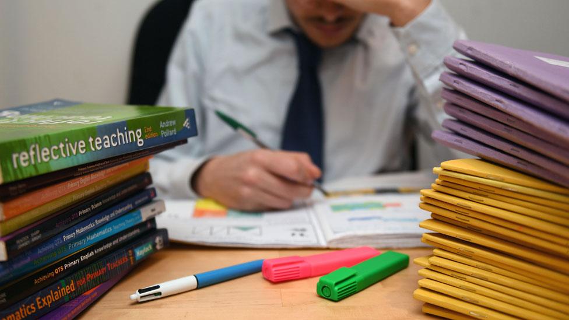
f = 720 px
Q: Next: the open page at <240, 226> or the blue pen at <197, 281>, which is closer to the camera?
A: The blue pen.
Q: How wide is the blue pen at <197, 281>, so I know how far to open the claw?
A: 0.014m.
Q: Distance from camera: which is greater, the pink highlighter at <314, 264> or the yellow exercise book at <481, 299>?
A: The pink highlighter.
